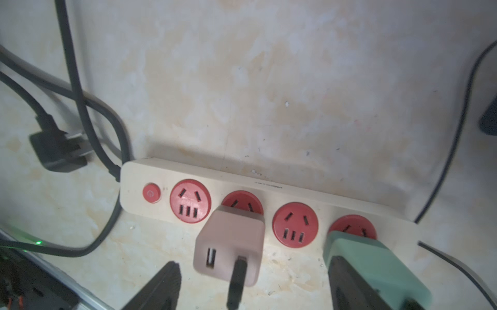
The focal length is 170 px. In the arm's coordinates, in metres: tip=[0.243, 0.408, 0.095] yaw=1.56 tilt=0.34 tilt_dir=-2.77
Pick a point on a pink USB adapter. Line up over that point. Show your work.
Pink USB adapter: at (229, 241)
Going straight down, the gripper lands at: (248, 256)
Error right in the picture ≈ -0.012 m
Error up in the picture ≈ 0.006 m
Picture right, in the arm's axes = (cos(yaw), sin(yaw)) = (cos(1.56), sin(1.56)) = (0.011, 1.000)
Picture up, in the arm's axes = (-sin(yaw), cos(yaw)) = (-1.000, 0.011)
Move = error right × picture right + error up × picture up = -0.012 × (0.011, 1.000) + 0.006 × (-1.000, 0.011) = (-0.006, -0.012) m
New position = tip + move = (0.243, 0.408) + (-0.006, -0.012) = (0.237, 0.396) m
Length of the move = √((-0.006)² + (-0.012)²) = 0.013 m
Already lined up (within 0.02 m)? 0.013 < 0.02, so yes
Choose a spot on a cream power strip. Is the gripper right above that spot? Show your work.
Cream power strip: at (268, 185)
Going straight down, the gripper lands at: (248, 256)
Error right in the picture ≈ 0.010 m
Error up in the picture ≈ 0.025 m
Picture right, in the arm's axes = (cos(yaw), sin(yaw)) = (cos(1.56), sin(1.56)) = (0.011, 1.000)
Picture up, in the arm's axes = (-sin(yaw), cos(yaw)) = (-1.000, 0.011)
Move = error right × picture right + error up × picture up = 0.010 × (0.011, 1.000) + 0.025 × (-1.000, 0.011) = (-0.025, 0.010) m
New position = tip + move = (0.243, 0.408) + (-0.025, 0.010) = (0.218, 0.418) m
Length of the move = √((-0.025)² + 0.010²) = 0.027 m
Lined up (within 0.02 m)? 0.027 ≥ 0.02, so no
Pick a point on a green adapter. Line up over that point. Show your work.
Green adapter: at (373, 257)
Going straight down, the gripper lands at: (248, 256)
Error right in the picture ≈ 0.078 m
Error up in the picture ≈ -0.007 m
Picture right, in the arm's axes = (cos(yaw), sin(yaw)) = (cos(1.56), sin(1.56)) = (0.011, 1.000)
Picture up, in the arm's axes = (-sin(yaw), cos(yaw)) = (-1.000, 0.011)
Move = error right × picture right + error up × picture up = 0.078 × (0.011, 1.000) + (-0.007) × (-1.000, 0.011) = (0.008, 0.078) m
New position = tip + move = (0.243, 0.408) + (0.008, 0.078) = (0.251, 0.486) m
Length of the move = √(0.008² + 0.078²) = 0.078 m
Already lined up (within 0.02 m)? 0.078 ≥ 0.02, so no
